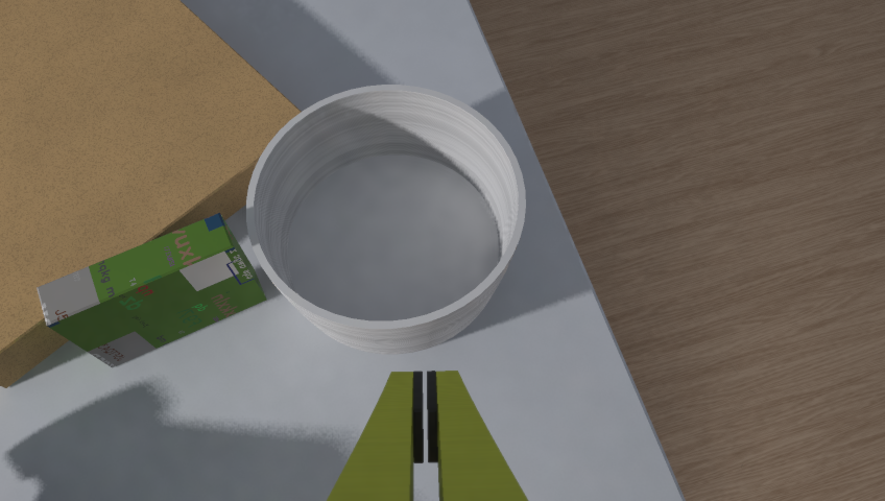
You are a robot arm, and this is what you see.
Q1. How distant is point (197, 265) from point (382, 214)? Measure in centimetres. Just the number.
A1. 10.0

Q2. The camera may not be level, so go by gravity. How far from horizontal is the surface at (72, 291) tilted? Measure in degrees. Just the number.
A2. 0

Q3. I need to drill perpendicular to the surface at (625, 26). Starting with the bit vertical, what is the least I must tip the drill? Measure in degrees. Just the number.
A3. 0

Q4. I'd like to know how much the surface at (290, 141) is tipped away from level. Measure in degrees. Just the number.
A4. 86

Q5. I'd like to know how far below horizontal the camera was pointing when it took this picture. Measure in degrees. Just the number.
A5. 65

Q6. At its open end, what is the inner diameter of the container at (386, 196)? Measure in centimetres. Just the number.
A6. 11.5

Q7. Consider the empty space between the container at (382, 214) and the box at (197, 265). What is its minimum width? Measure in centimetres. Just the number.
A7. 0.6

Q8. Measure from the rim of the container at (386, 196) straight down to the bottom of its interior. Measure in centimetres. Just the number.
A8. 4.7

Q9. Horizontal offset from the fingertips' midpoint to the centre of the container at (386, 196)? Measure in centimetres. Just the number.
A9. 11.7

